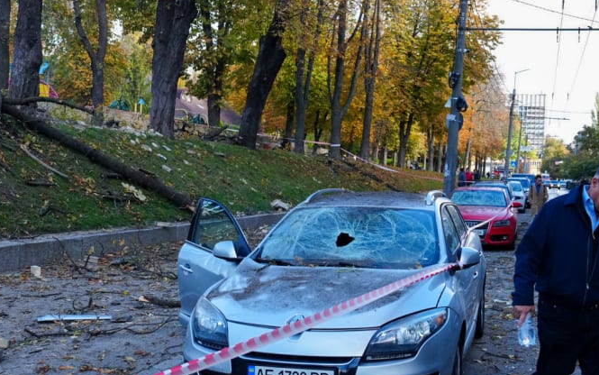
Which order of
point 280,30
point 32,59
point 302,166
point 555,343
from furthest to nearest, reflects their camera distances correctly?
point 302,166
point 280,30
point 32,59
point 555,343

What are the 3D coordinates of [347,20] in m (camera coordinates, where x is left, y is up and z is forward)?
(-1.99, 6.89, 30.22)

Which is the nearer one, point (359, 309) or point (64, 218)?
point (359, 309)

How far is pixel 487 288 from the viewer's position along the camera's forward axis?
10661mm

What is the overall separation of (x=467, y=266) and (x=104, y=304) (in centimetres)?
459

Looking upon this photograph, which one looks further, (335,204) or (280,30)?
(280,30)

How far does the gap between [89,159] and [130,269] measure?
4.36 m

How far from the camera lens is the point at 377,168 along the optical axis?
127 ft

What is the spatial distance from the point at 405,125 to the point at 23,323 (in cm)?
4572

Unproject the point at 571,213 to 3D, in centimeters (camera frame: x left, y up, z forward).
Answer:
(-159, -15, 415)

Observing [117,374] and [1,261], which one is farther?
[1,261]

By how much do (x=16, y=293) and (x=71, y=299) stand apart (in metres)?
0.64

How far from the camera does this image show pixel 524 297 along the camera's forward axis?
425cm

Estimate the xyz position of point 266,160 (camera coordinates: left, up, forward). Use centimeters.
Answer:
(111, 92, 2484)

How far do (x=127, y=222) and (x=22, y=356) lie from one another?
21.1 feet

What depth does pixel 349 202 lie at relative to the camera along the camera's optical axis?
630 cm

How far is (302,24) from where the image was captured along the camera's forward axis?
2312cm

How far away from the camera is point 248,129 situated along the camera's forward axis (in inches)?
1001

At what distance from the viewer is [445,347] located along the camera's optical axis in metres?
4.41

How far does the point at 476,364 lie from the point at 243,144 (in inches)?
775

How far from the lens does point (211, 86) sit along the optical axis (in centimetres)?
3587

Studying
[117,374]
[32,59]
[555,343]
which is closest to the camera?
[555,343]

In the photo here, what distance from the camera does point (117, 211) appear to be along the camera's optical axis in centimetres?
1270
